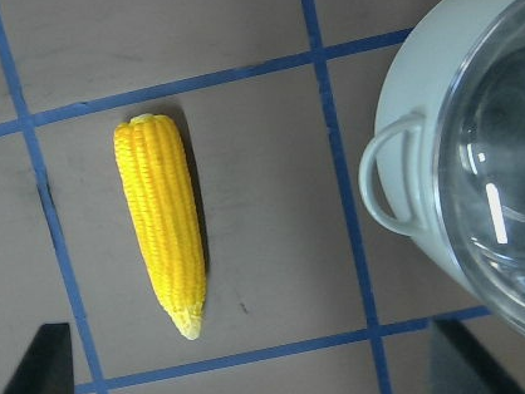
If you push the lid toward the centre of the photo, on which side of it are you, left or right?
[A] left
[B] right
[B]
After turning this image a quarter turn counterclockwise, is the corn below or above the lid?
[A] below
[B] above
[A]
Which edge of the corn, right or left as the camera sees it, should a person grab to hold it at the end farthest from the gripper?
[A] right
[B] left
[B]
